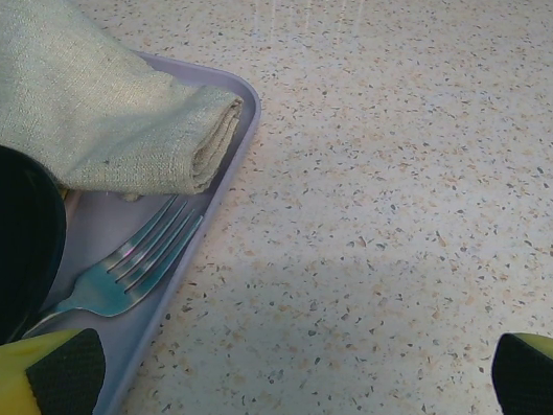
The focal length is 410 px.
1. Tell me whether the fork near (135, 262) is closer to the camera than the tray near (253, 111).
Yes.
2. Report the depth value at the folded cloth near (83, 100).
It's 19.7 centimetres away.
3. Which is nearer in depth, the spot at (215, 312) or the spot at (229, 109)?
The spot at (215, 312) is nearer.
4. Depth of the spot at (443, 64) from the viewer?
The camera is 29.3 centimetres from the spot at (443, 64).
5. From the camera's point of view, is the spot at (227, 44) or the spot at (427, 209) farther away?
the spot at (227, 44)
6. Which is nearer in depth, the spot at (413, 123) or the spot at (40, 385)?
The spot at (40, 385) is closest.
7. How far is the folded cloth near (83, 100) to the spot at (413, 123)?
Approximately 18.6 centimetres.
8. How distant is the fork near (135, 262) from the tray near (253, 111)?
Straight line: 11.7 centimetres.
